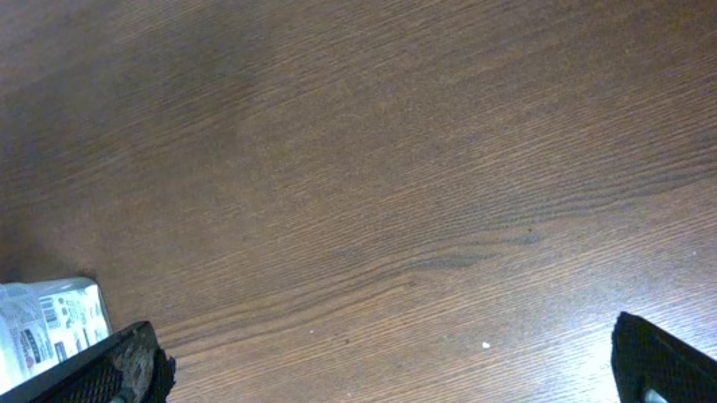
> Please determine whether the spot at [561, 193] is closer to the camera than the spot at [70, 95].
Yes.
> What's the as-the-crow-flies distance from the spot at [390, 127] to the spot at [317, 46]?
Just about 8.9 cm.
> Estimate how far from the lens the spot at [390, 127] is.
Estimated at 33.8 cm.
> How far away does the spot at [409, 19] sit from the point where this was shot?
Somewhere near 33.9 cm.
